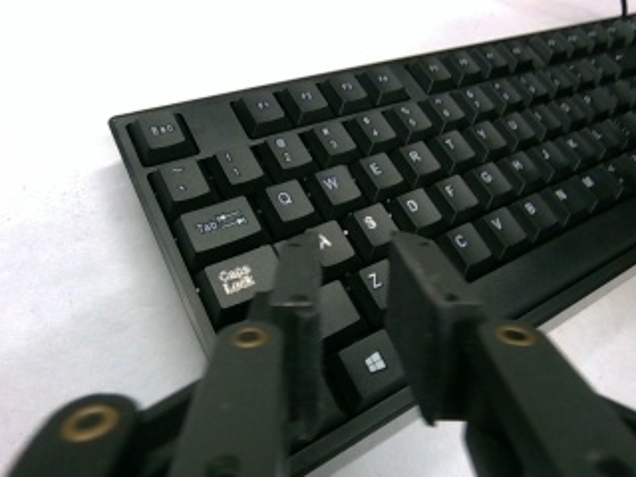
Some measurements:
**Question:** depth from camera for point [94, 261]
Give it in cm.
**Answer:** 14.1 centimetres

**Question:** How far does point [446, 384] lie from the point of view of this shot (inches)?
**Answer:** 2.9 inches

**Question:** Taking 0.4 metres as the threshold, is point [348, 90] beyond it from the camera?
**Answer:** no

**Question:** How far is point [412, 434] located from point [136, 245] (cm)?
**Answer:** 10.9 centimetres

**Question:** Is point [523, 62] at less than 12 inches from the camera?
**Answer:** yes

